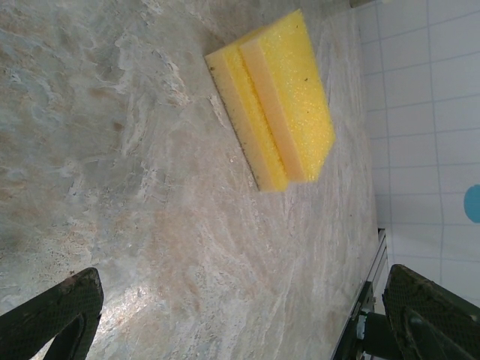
How far forward, along the gripper's axis, is the yellow sponge at pixel [279, 56] from the tips of the jaws? Measure in meters. Digits only. -> 0.137
How much lateral travel brings the tool tip in line with the yellow sponge at pixel [279, 56]? Measure in meters. -> right: 0.024
How far is the yellow sponge at pixel [279, 56] from the tool's pointing line, up or down, in the wrist camera image? Measure in meters. -> up: 0.057
